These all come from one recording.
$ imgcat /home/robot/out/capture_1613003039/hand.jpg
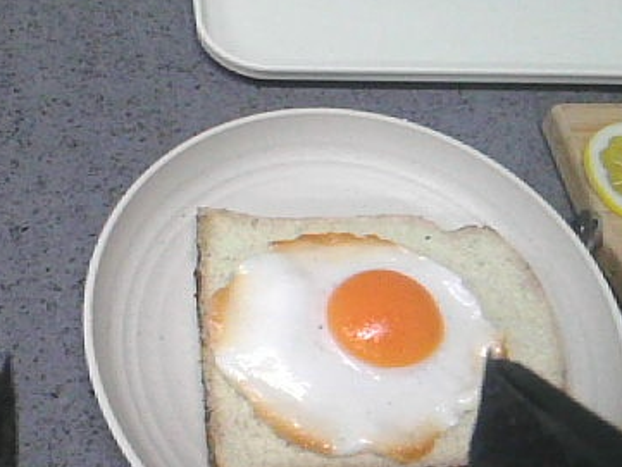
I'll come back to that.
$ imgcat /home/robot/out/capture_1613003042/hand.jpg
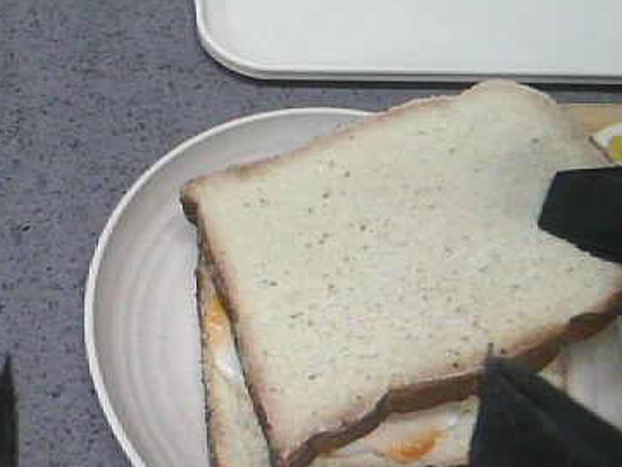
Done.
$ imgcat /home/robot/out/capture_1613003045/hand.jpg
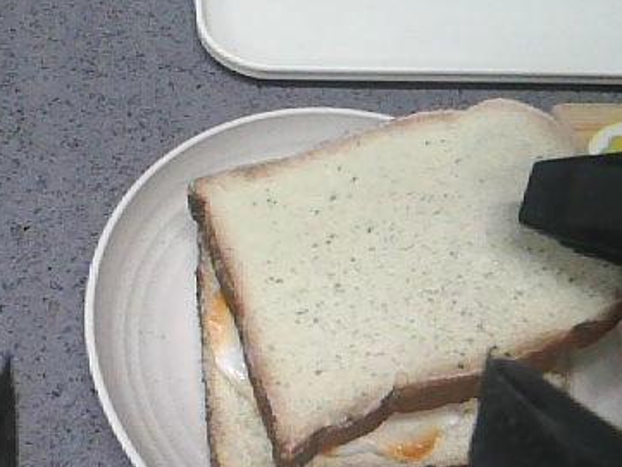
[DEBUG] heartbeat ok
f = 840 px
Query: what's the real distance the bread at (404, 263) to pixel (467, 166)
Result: 48 millimeters
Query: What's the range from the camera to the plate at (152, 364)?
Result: 306 millimeters
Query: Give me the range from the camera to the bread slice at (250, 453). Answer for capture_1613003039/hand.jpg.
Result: 281 millimeters
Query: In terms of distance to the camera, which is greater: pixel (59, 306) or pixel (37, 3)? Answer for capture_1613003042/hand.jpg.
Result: pixel (37, 3)
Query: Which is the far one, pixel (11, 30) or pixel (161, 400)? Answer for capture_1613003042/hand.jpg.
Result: pixel (11, 30)
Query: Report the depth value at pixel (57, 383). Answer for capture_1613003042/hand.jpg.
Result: 300 millimeters
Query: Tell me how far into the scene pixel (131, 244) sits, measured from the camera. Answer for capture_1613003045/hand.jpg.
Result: 321 millimeters
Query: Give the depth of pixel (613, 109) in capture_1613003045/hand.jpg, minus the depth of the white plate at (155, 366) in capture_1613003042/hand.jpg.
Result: 106 millimeters
